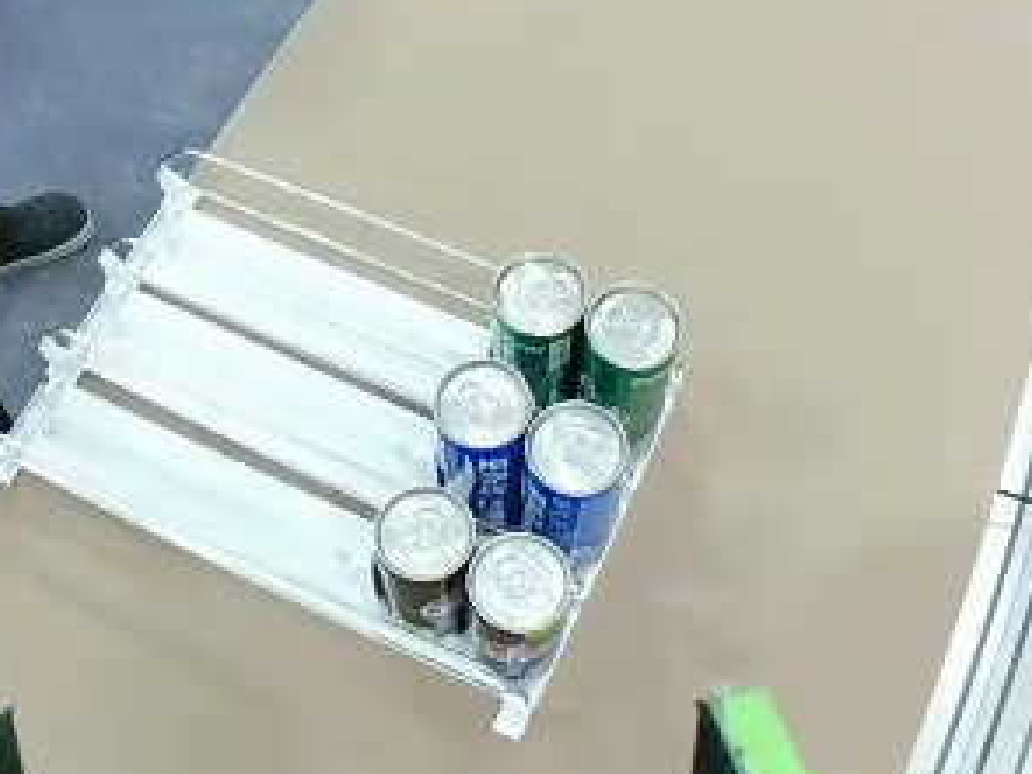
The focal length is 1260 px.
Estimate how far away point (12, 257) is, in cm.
190.5
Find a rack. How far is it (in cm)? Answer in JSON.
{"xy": [236, 401], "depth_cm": 80.3}
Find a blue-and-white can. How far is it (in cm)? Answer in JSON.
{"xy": [484, 408], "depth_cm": 63.9}
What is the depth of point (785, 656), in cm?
70.0
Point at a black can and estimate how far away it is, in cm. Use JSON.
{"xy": [421, 534], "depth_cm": 62.7}
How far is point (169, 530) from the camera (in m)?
0.760
